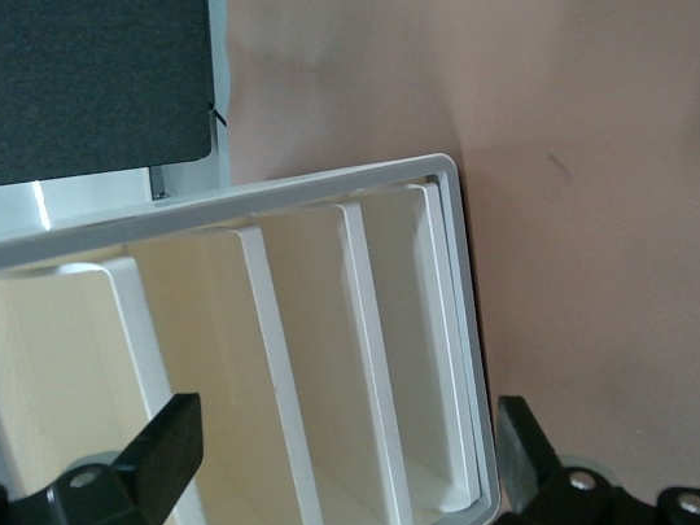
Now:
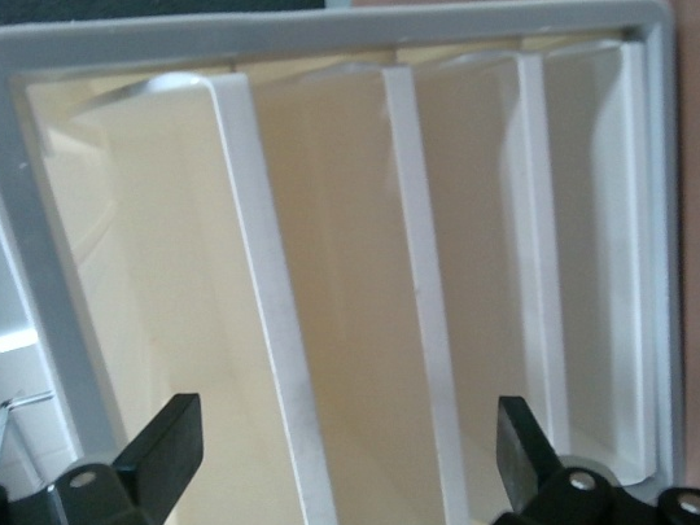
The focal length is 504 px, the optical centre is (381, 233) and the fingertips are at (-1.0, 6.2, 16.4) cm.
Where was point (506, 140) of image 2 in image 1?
[344, 264]
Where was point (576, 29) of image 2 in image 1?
[384, 184]
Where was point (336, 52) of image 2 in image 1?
[203, 226]
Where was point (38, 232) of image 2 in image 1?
out of view
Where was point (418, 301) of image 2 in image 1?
[276, 396]
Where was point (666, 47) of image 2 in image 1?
[453, 187]
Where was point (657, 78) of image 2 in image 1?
[449, 208]
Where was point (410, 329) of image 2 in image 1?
[273, 416]
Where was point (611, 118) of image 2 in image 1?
[422, 235]
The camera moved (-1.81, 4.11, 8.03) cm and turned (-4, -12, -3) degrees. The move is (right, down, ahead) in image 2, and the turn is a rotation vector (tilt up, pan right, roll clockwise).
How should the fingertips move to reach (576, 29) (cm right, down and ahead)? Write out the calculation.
In image 1: (384, 184)
Lens distortion: small
Corrected for the turn = (384, 184) rotated by (4, 12, 3) degrees = (495, 149)
Parallax in y = 149 - 29 = 120 px
Pixels from centre = 149 - 233 = -84 px
Depth = (focal length * move down - pixels from centre * move ahead) / parallax = (504 * 4.11 - (-84) * 8.03) / 120 = (2071.44 - (-674.52)) / 120 = 2745.96 / 120 = 22.9 cm
Right of the camera = (x - centre x) * depth / focal length = (576 - 381) * 22.9 / 504 = 8.9 cm
Down from the camera = (y - centre y) * depth / focal length = (29 - 233) * 22.9 / 504 = -9.3 cm
From the fingertips = (right, down, depth) - fingertips = (8.9, -9.3, 22.9) - (-1.0, 6.2, 16.4) = (9.9, -15.5, 6.5) cm
Between the fingers? no
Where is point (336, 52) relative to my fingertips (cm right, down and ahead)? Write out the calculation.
In image 1: (203, 226)
Lens distortion: small
Corrected for the turn = (203, 226) rotated by (4, 12, 3) degrees = (316, 186)
Parallax in y = 186 - 52 = 134 px
Pixels from centre = 186 - 233 = -47 px
Depth = (focal length * move down - pixels from centre * move ahead) / parallax = (504 * 4.11 - (-47) * 8.03) / 134 = (2071.44 - (-377.41)) / 134 = 2448.85 / 134 = 18.3 cm
Right of the camera = (x - centre x) * depth / focal length = (336 - 381) * 18.3 / 504 = -1.6 cm
Down from the camera = (y - centre y) * depth / focal length = (52 - 233) * 18.3 / 504 = -6.6 cm
From the fingertips = (right, down, depth) - fingertips = (-1.6, -6.6, 18.3) - (-1.0, 6.2, 16.4) = (-0.6, -12.8, 1.9) cm
Between the fingers? no
